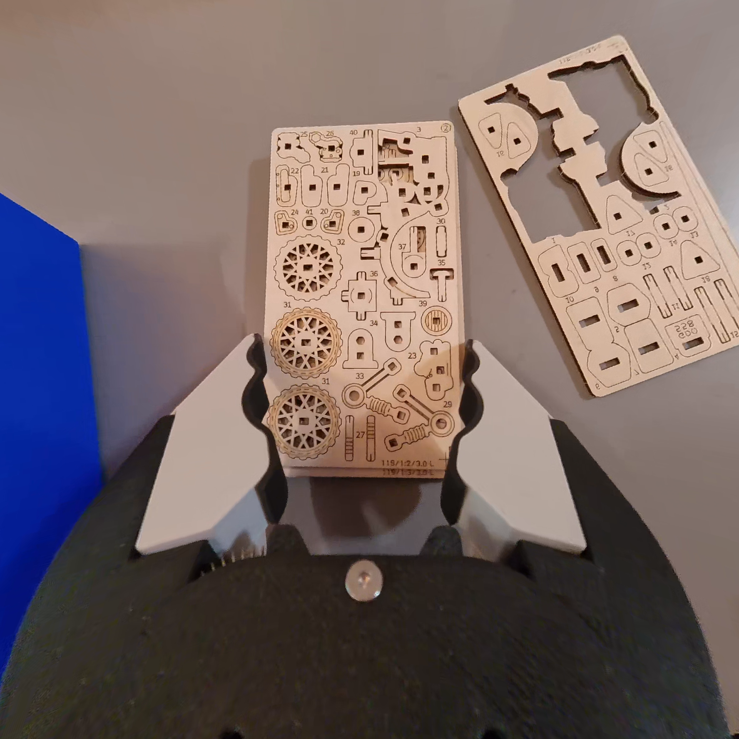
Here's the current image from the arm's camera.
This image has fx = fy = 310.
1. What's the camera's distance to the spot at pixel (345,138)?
roughly 0.154 m
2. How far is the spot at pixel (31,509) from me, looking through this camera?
roughly 0.118 m
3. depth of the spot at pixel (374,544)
roughly 0.145 m
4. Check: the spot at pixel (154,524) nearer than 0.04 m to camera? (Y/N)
N
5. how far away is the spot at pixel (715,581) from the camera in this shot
roughly 0.135 m
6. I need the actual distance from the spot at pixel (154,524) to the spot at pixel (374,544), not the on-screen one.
roughly 0.108 m
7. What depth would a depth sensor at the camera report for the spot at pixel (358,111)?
roughly 0.167 m
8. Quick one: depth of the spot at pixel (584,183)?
roughly 0.153 m
